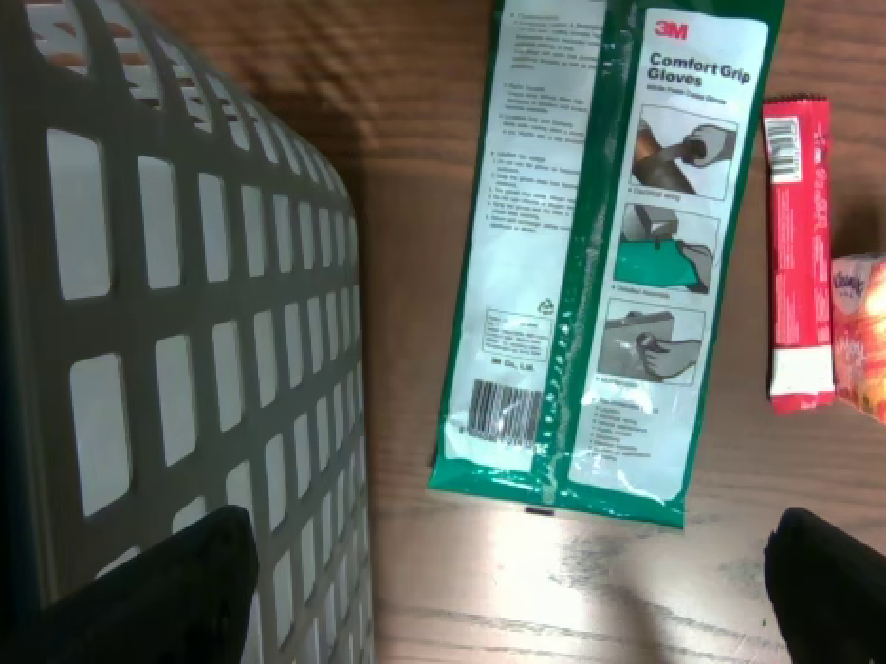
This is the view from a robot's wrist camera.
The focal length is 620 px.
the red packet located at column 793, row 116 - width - 29 millimeters.
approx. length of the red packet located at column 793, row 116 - 156 millimeters.
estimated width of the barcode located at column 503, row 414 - 34 millimeters.
